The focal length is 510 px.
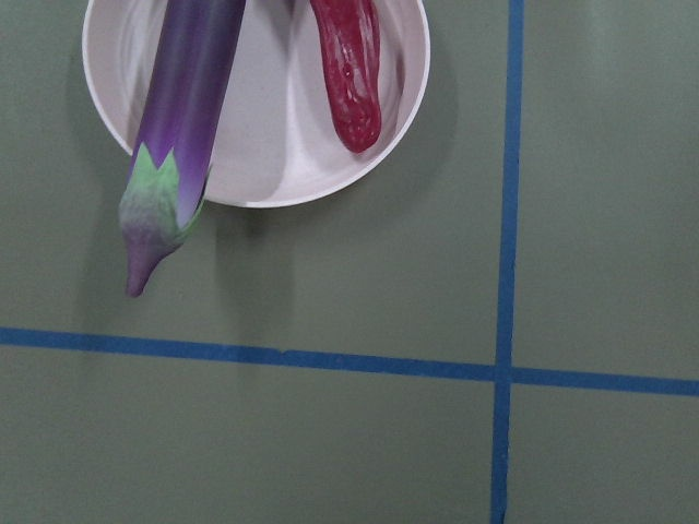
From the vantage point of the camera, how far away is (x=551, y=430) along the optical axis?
306mm

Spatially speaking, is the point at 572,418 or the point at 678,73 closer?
the point at 572,418

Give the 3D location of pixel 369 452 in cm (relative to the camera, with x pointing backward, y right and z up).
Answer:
(-29.8, 1.2, -11.1)

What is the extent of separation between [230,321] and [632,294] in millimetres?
249

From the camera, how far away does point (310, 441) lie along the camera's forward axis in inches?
11.70

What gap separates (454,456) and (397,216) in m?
0.15

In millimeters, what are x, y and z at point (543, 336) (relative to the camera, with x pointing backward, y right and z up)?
(-311, 119, -45)

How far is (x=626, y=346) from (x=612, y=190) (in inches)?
3.89

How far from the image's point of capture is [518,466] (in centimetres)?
30.2

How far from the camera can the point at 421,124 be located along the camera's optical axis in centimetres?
32.2

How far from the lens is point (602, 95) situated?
1.081 ft

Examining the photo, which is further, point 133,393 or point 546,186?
point 546,186

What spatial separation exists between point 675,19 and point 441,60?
0.538 ft

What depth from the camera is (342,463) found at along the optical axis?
0.30m

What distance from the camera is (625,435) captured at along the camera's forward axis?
1.011 feet

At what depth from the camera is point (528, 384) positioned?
30.8cm

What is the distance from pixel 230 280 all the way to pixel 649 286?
26.0 centimetres

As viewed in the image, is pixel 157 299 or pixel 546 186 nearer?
pixel 157 299

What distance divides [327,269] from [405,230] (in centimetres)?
5.4

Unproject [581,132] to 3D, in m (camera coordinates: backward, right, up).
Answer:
(-0.326, 0.149, 0.085)

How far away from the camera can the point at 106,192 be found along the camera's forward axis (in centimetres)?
30.5
